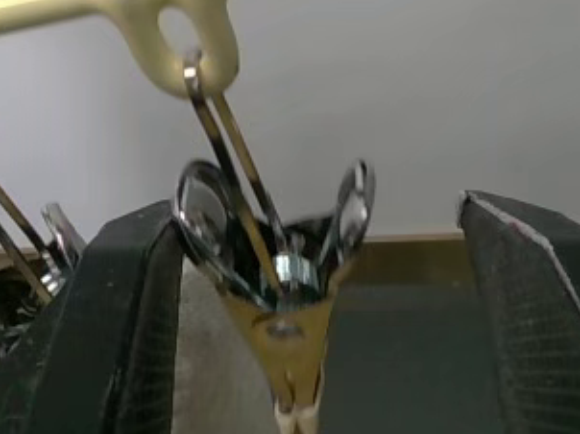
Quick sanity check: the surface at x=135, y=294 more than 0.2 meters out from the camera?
Nope
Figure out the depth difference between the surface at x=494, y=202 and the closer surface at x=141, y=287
0.023 meters
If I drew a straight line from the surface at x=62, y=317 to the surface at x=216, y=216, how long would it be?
0.047 meters
